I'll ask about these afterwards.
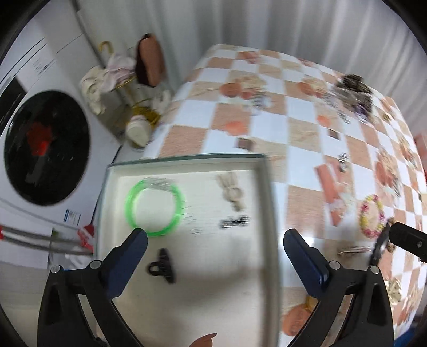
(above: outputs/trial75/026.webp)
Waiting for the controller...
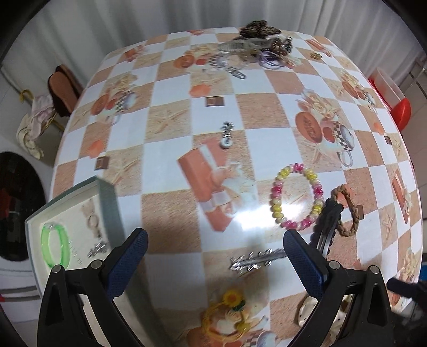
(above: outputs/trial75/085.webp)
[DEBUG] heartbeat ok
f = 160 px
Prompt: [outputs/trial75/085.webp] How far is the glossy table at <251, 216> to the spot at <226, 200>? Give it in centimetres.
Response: ~3.0 cm

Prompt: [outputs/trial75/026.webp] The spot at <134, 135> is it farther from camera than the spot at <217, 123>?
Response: yep

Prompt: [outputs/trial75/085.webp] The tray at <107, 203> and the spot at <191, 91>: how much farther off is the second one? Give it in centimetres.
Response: ~7.1 cm

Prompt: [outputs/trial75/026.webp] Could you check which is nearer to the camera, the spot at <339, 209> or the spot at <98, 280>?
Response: the spot at <98, 280>

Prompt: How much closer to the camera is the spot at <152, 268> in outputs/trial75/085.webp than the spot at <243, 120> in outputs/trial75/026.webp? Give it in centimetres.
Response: 10.4 cm

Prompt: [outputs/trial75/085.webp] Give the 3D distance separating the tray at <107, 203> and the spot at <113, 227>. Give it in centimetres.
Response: ~2.8 cm

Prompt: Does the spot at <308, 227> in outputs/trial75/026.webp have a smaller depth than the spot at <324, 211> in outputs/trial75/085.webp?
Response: nope

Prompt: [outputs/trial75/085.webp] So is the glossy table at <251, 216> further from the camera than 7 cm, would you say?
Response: yep

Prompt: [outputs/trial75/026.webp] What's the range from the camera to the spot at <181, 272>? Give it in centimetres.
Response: ~16.8 cm

